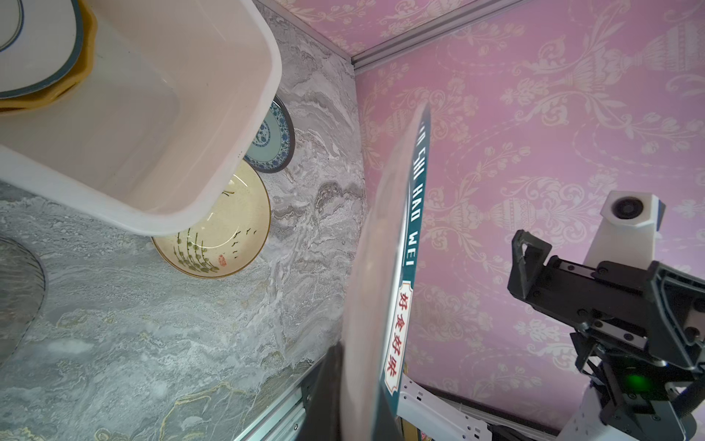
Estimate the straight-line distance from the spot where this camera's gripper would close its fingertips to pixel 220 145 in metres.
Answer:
0.222

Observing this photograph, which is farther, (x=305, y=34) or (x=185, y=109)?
(x=305, y=34)

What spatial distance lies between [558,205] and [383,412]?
715 mm

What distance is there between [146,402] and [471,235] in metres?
0.729

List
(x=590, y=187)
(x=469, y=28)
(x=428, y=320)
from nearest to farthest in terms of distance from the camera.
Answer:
(x=590, y=187) < (x=469, y=28) < (x=428, y=320)

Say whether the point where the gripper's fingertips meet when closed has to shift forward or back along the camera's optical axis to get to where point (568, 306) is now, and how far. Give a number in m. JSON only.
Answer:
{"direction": "forward", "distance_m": 0.154}

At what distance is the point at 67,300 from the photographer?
0.841ft

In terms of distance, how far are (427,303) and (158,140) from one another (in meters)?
0.767

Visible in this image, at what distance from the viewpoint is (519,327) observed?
66.0 cm

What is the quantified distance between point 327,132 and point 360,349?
608 mm

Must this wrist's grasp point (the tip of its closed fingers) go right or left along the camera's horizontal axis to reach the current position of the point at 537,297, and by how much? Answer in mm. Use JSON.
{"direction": "right", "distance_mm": 206}

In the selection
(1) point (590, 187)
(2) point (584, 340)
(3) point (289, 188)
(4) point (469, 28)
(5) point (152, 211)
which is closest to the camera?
(5) point (152, 211)

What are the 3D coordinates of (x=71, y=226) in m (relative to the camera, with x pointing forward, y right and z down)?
(0.261, -0.294, 0.010)

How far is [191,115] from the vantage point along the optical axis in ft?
1.095

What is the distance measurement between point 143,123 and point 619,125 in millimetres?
851

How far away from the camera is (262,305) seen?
0.451 meters

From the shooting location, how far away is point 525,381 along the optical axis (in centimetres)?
66.6

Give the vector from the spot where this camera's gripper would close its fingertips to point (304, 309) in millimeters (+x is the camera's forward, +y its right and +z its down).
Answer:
(441, -98, 137)

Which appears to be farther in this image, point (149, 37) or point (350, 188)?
point (350, 188)

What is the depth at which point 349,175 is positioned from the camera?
706mm

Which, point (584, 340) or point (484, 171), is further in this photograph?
point (484, 171)

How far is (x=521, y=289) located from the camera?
270mm

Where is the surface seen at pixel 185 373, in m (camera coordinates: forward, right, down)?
(0.343, -0.227, 0.204)

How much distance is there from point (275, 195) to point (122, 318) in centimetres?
27.7

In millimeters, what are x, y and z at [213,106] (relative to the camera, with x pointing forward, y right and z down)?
(300, -165, -125)

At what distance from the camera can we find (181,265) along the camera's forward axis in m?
0.322

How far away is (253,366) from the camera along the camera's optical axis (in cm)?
42.9
